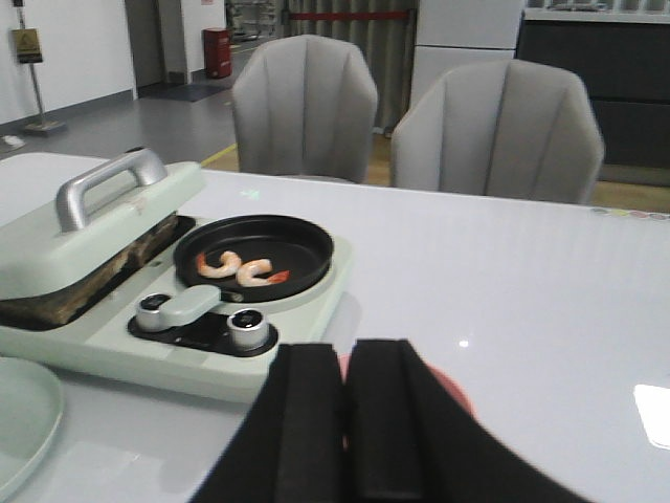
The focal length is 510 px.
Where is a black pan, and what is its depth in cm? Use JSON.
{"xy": [298, 246], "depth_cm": 58.8}
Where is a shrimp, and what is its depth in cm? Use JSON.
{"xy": [231, 261], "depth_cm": 53.7}
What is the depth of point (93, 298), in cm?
47.9
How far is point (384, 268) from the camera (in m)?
0.659
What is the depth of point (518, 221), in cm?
79.5
